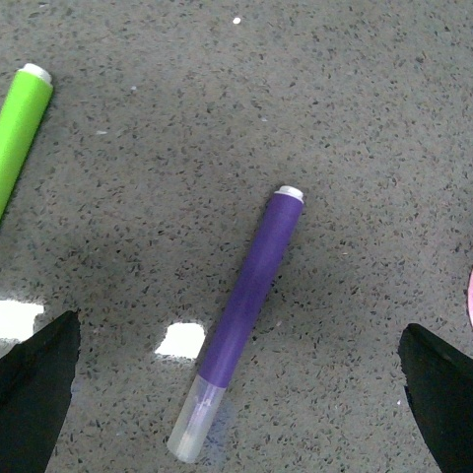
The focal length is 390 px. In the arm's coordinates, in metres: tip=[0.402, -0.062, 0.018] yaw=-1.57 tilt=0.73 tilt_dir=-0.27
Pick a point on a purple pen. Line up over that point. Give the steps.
Purple pen: pixel (239, 315)
Going straight down, the gripper lands at: (178, 317)
Gap right in the picture ~ 0.026 m
Gap up in the picture ~ 0.001 m
Picture right, in the arm's axes = (cos(yaw), sin(yaw)) = (cos(-1.57), sin(-1.57)) = (0.001, -1.000)
Picture up, in the arm's axes = (-sin(yaw), cos(yaw)) = (1.000, 0.001)
Move = gap right * picture right + gap up * picture up = 0.026 * (0.001, -1.000) + 0.001 * (1.000, 0.001) = (0.001, -0.026) m
Goal = tip + move = (0.402, -0.062) + (0.001, -0.026) = (0.403, -0.088) m
Length of the move = sqrt(0.001**2 + (-0.026)**2) = 0.026 m
Lined up before moving (within 0.02 m)? 0.026 >= 0.02, so no
